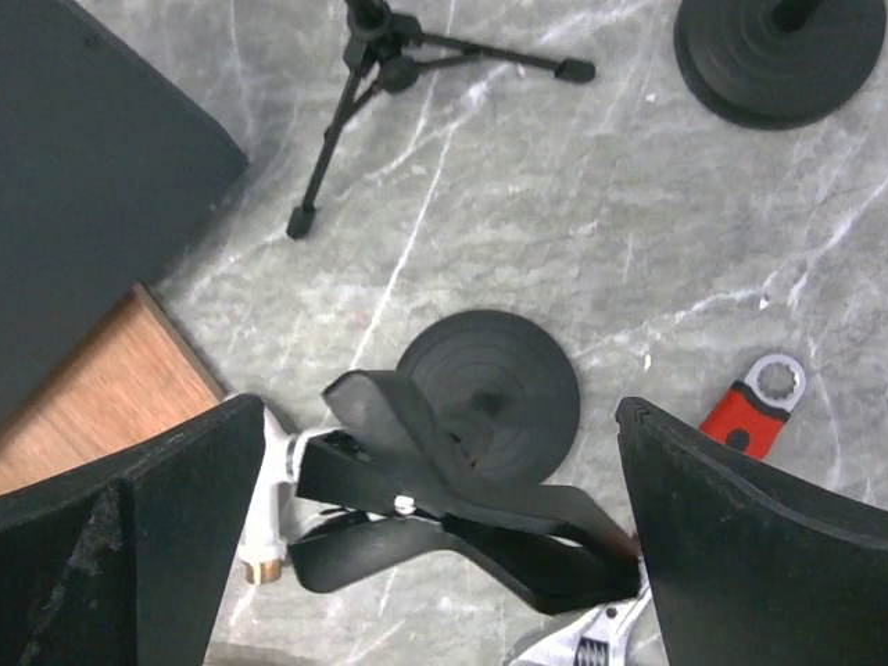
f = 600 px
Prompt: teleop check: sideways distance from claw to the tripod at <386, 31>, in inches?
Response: It comes to 1.2 inches left.

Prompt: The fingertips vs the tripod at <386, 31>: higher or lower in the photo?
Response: The fingertips are lower in the photo.

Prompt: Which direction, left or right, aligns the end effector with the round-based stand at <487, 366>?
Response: Easy: right.

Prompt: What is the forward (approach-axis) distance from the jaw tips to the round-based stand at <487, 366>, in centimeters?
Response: 12.1 centimeters more.

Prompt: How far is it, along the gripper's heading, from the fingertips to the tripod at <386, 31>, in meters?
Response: Estimated 0.219 meters.

